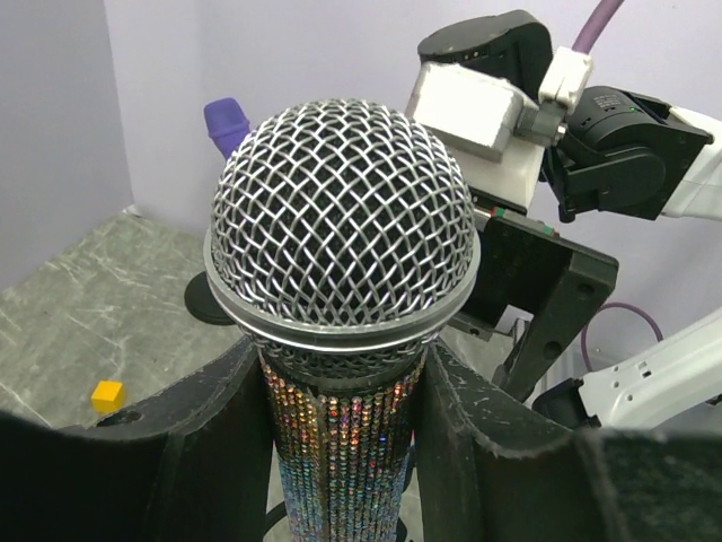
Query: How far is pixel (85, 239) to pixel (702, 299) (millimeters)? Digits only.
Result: 945
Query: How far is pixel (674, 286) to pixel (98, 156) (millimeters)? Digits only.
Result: 896
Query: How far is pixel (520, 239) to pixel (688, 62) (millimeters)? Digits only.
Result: 482
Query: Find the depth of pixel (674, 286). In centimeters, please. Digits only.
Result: 68.9
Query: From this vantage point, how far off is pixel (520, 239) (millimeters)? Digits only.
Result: 221
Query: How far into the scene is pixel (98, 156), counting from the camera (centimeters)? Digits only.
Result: 77.7
